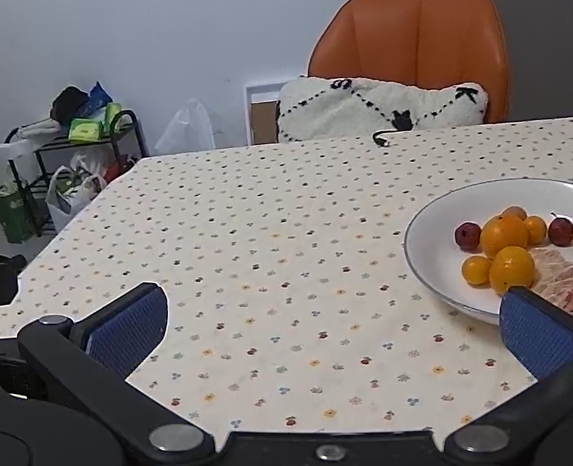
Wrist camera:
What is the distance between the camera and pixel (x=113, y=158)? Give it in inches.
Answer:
~80.7 inches
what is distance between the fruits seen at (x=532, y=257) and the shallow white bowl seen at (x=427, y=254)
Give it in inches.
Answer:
~3.5 inches
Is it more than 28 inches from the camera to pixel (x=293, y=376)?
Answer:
No
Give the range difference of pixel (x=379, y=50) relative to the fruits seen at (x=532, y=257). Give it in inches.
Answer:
~28.4 inches
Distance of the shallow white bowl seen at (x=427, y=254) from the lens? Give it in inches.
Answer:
~16.6 inches
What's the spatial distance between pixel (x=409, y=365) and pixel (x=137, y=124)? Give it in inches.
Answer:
~77.4 inches
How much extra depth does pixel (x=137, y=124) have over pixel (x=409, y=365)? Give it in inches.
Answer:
~68.9 inches
